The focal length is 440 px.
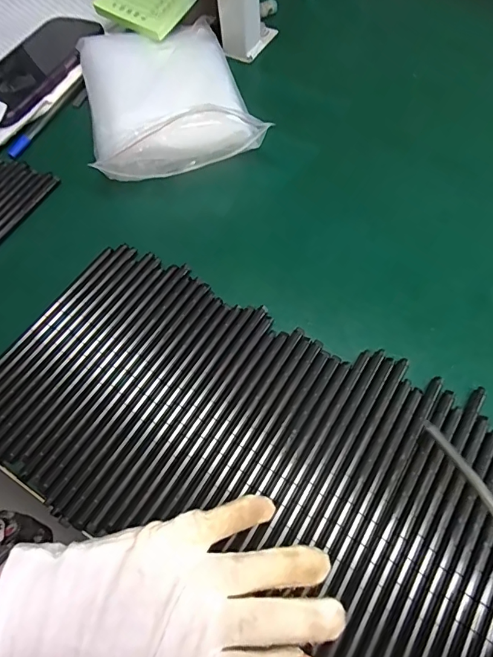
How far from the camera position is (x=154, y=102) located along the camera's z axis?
0.388 metres

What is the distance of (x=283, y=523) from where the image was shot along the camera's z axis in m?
0.252

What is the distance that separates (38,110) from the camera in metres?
0.441

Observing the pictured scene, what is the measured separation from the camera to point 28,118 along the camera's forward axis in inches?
17.17

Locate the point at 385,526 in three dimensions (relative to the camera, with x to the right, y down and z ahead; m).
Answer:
(0.079, 0.112, 0.248)

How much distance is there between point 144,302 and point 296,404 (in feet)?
0.451

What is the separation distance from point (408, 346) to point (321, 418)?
0.262 ft

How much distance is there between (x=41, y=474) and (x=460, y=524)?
0.823ft

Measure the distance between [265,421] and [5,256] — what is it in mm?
264

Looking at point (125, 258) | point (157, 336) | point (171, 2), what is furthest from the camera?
point (171, 2)

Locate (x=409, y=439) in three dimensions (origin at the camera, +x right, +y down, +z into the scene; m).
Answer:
(0.100, 0.068, 0.268)

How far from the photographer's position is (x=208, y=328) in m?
0.315

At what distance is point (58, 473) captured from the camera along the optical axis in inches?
10.80

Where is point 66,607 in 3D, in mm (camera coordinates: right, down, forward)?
(-85, 132, 207)

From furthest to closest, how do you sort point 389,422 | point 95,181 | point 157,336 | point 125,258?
1. point 95,181
2. point 125,258
3. point 157,336
4. point 389,422

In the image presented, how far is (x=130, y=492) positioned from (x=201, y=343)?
0.348ft

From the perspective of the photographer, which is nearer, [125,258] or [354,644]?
[354,644]

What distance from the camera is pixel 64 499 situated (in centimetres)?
26.6

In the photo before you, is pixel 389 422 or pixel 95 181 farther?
pixel 95 181

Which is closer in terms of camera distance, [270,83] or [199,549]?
[199,549]

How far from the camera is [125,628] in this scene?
0.674 feet

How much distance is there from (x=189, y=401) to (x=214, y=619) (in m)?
0.123

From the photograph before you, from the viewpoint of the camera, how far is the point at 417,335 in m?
0.304
